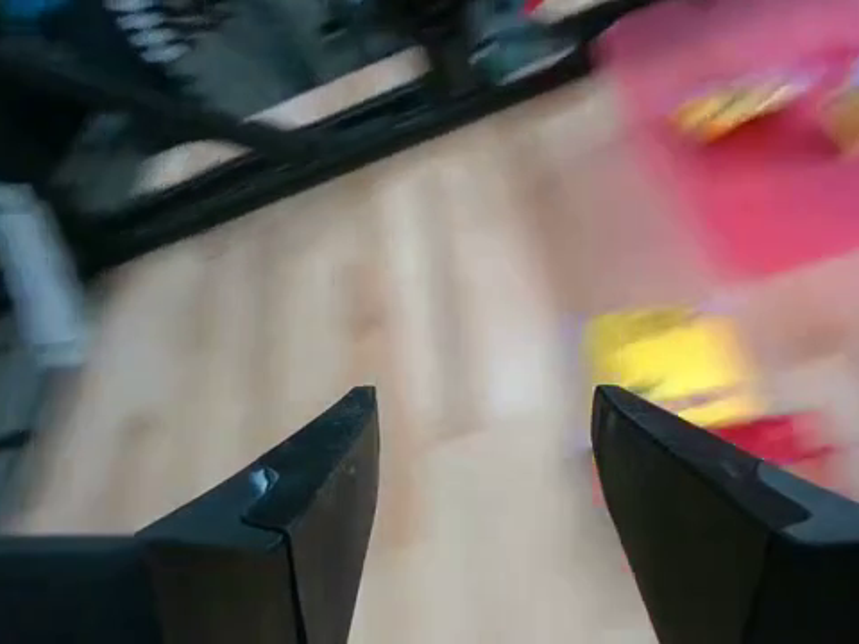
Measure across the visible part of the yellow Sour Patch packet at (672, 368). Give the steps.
Real span ≈ 7.1 cm
Opposite edges: (592, 374), (746, 363)
Span in pixels = sqrt((746 - 592)^2 + (374 - 363)^2) = 154 px
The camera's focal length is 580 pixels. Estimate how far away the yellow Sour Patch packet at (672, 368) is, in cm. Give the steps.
Depth = focal length * real span / span in pixels = 580 * 7.1 / 154 = 26.7 cm
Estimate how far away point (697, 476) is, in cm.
7.5
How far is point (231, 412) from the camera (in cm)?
36.2
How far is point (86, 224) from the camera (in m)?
0.507
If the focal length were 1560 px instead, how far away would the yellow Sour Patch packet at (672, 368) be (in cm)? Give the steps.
Depth = focal length * real span / span in pixels = 1560 * 7.1 / 154 = 71.9 cm
